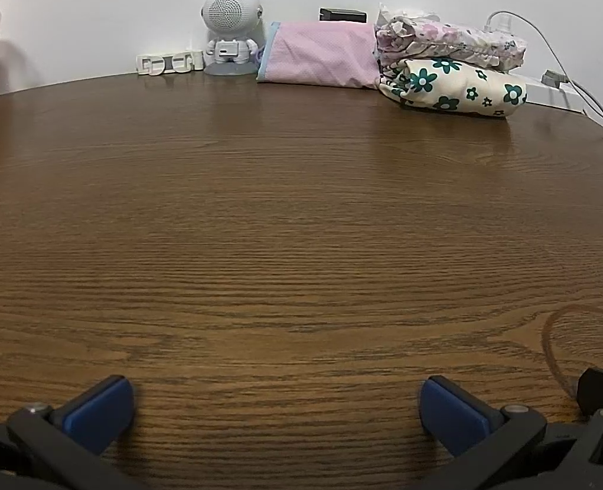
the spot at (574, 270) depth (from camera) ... 9.0 in.
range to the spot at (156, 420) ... 5.6 in.
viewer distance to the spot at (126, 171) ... 12.2 in.
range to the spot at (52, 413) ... 3.6 in.
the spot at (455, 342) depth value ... 7.1 in.
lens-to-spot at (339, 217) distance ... 10.3 in.
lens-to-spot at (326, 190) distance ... 11.3 in.
